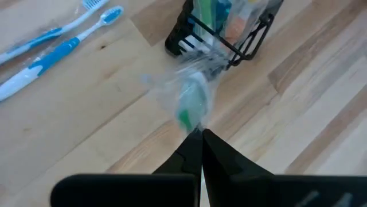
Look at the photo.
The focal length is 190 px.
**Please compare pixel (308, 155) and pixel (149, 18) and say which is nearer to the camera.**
Pixel (149, 18).

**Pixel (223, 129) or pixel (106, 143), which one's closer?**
Pixel (106, 143).

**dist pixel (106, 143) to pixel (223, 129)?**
About 15 cm.

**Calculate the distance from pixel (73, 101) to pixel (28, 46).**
About 7 cm.

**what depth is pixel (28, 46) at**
About 20 cm.

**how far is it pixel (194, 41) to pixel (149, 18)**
About 7 cm.

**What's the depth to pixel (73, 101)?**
About 22 cm.

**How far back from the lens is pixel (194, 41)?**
About 22 cm.

